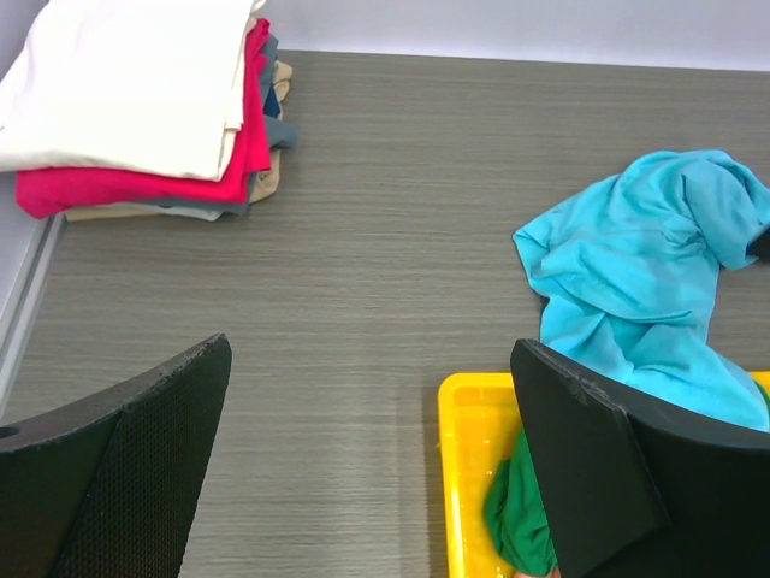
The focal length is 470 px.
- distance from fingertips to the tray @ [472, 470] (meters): 0.293
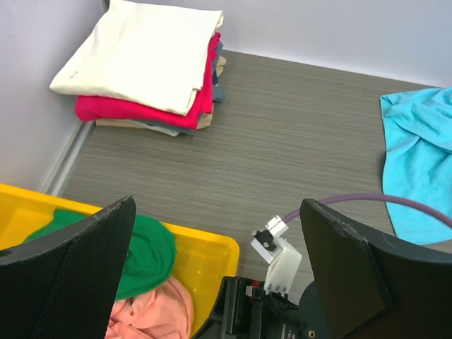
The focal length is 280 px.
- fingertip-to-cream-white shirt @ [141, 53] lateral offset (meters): left: 0.136
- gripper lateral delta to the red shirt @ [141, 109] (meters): left: 0.128
